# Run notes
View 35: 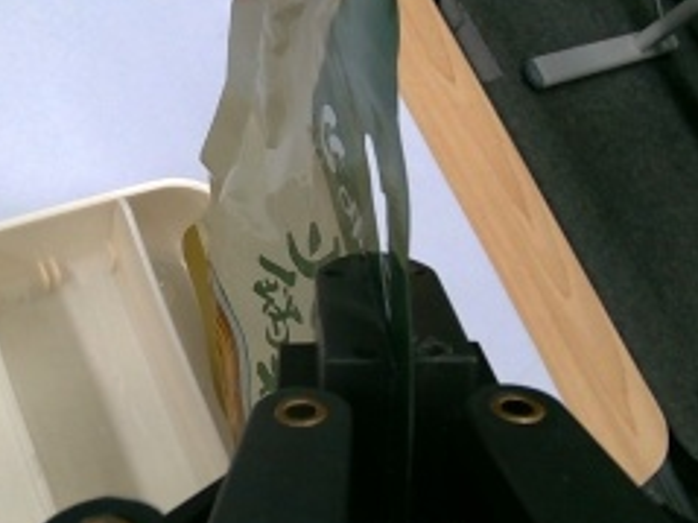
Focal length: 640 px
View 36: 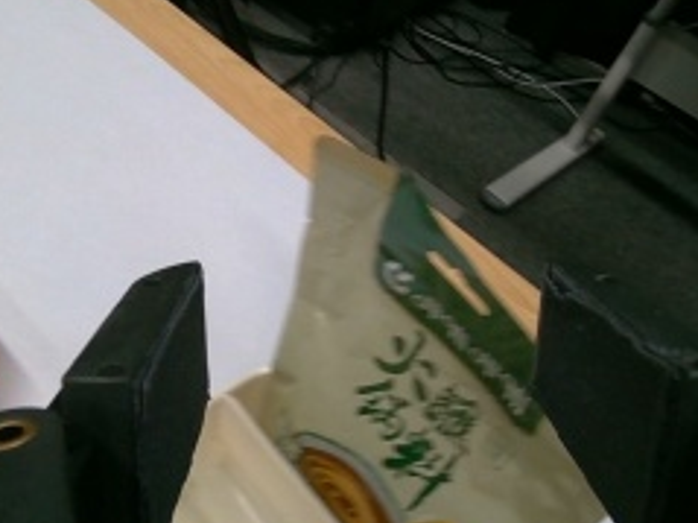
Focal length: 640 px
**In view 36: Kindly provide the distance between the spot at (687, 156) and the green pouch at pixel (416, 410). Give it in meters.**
1.951 meters.

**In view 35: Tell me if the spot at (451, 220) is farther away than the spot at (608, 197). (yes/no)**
No.

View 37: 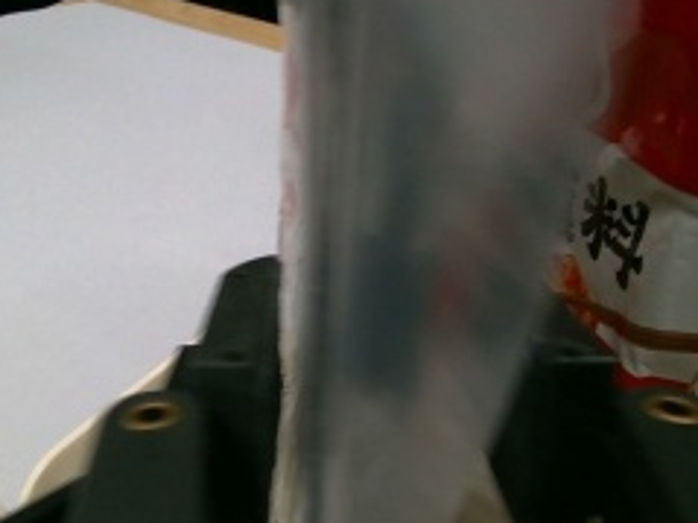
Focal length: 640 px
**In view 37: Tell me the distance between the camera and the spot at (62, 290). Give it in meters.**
0.323 meters.

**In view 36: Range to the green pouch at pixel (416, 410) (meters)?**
0.224 meters.

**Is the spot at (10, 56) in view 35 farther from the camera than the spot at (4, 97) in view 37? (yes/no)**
No.

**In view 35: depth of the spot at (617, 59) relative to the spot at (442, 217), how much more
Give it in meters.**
1.162 meters.

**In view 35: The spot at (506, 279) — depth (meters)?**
0.348 meters.

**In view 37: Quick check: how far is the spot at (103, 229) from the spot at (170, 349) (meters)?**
0.108 meters.

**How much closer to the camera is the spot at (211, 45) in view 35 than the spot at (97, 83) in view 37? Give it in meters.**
0.199 meters.

